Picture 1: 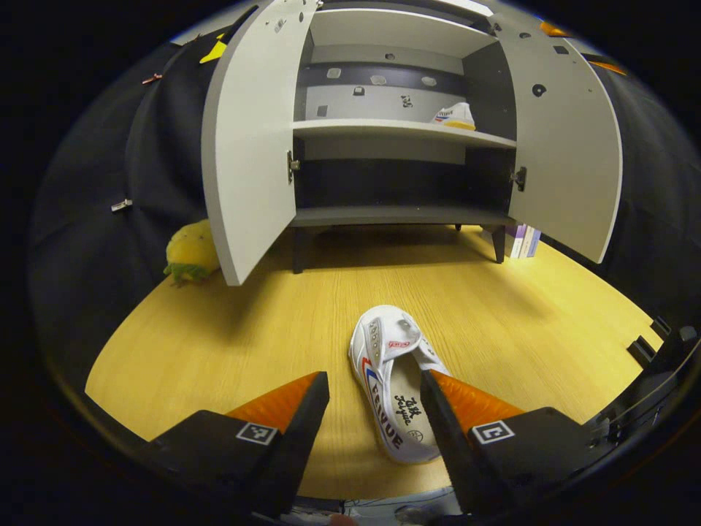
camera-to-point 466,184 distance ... 621 mm
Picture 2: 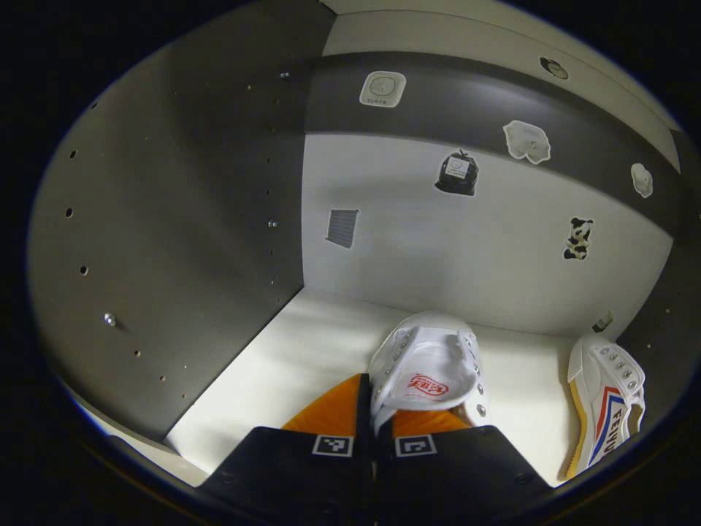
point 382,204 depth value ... 203 mm
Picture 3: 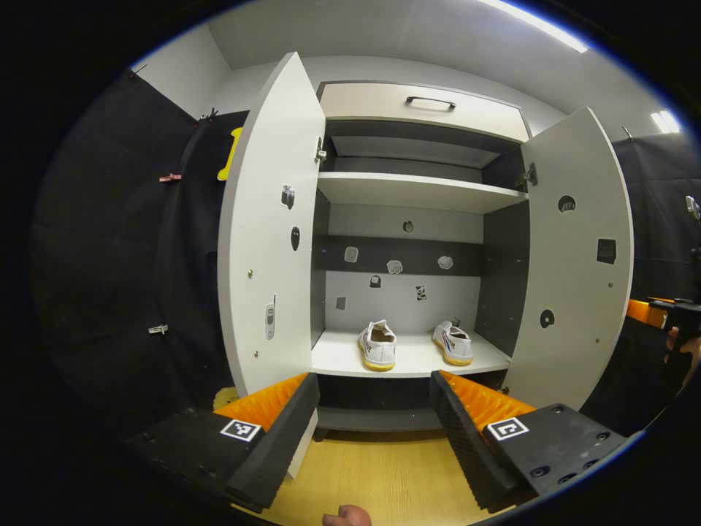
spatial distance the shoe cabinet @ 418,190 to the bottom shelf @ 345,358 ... 474 mm
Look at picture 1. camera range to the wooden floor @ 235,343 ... 301 mm
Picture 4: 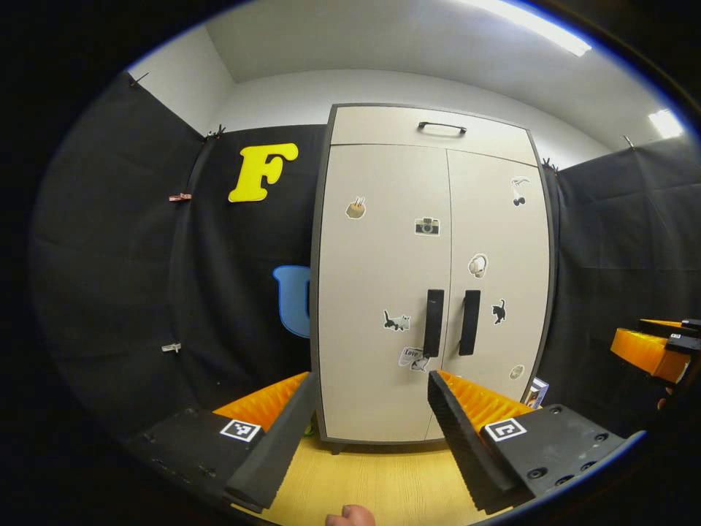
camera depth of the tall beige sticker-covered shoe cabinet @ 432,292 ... 415 mm
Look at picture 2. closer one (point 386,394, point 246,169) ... point 386,394
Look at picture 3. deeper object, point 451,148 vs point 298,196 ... point 451,148
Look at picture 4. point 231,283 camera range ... 867 mm
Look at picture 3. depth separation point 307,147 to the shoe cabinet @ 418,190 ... 148 mm
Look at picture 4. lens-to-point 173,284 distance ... 780 mm
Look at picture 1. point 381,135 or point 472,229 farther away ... point 472,229
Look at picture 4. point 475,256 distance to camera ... 417 mm
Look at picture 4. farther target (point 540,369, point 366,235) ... point 540,369
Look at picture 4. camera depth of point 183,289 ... 810 mm
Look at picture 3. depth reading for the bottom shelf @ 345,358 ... 500 mm
